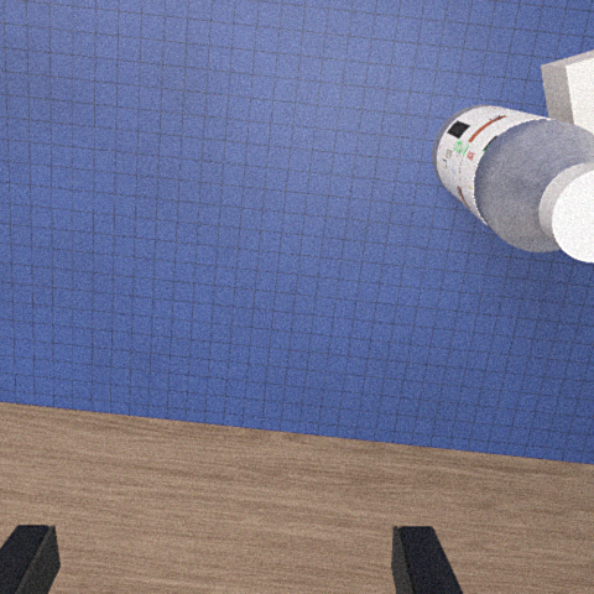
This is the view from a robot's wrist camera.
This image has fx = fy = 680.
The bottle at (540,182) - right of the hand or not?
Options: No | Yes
Yes
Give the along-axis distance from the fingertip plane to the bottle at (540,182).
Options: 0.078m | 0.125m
0.125m
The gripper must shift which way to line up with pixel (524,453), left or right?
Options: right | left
right
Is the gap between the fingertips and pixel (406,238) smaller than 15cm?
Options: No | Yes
No
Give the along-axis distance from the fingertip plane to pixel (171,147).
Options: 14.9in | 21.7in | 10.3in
10.3in
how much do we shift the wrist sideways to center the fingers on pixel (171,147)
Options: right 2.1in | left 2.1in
left 2.1in
